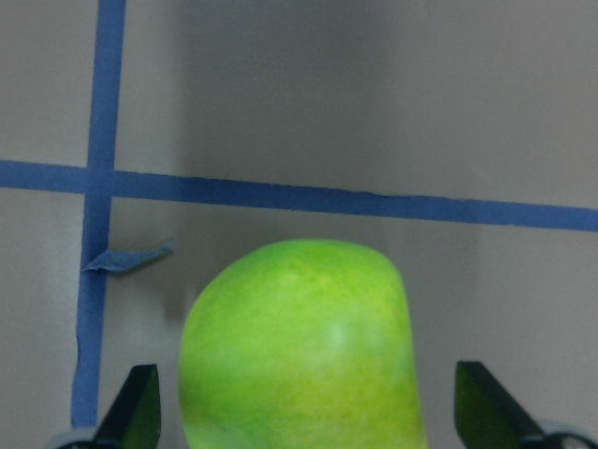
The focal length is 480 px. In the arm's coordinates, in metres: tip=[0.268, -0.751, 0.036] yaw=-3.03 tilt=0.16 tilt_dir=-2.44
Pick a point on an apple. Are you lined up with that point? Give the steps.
Apple: pixel (301, 350)
Going straight down, the gripper lands at: (303, 373)
Error right in the picture: about -0.008 m
Error up in the picture: about 0.020 m
Picture right, in the arm's axes = (cos(yaw), sin(yaw)) = (cos(-3.03), sin(-3.03)) = (-0.994, -0.111)
Picture up, in the arm's axes = (-sin(yaw), cos(yaw)) = (0.111, -0.994)
Move = error right * picture right + error up * picture up = -0.008 * (-0.994, -0.111) + 0.020 * (0.111, -0.994) = (0.010, -0.019) m
Goal = tip + move = (0.268, -0.751) + (0.010, -0.019) = (0.278, -0.770) m
Length of the move = sqrt(0.010^2 + (-0.019)^2) = 0.021 m
Lined up (within 0.02 m)? 0.021 >= 0.02, so no
